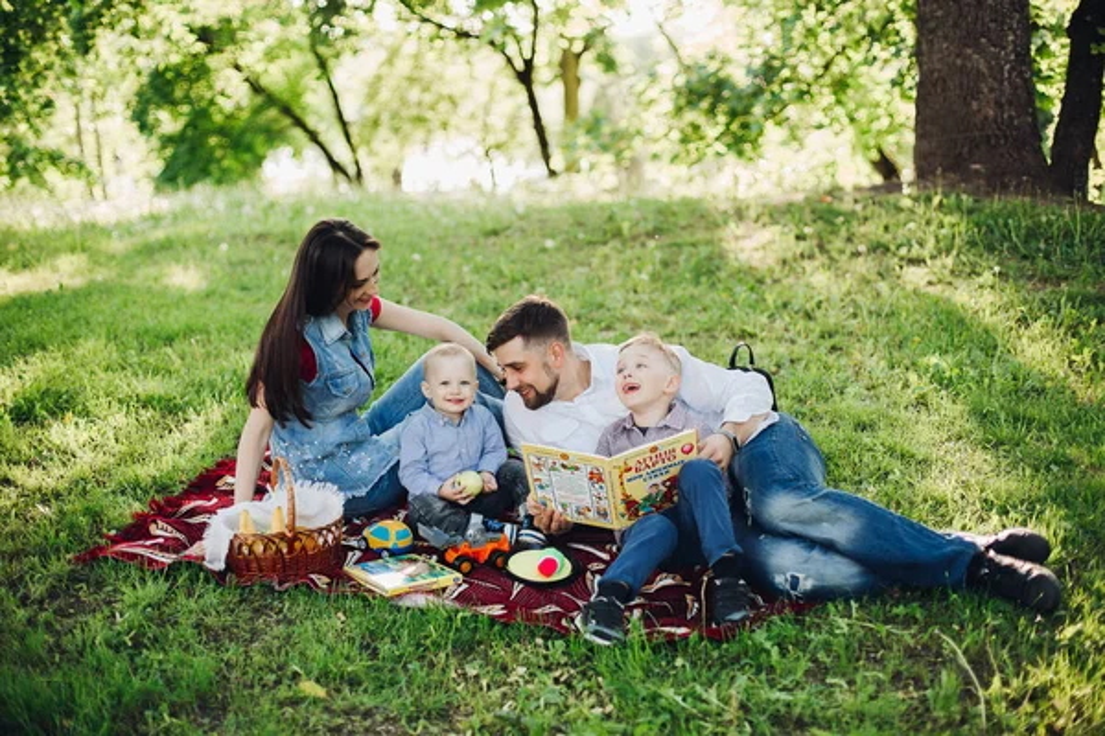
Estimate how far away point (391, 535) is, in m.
4.078
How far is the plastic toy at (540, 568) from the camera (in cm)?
379.5
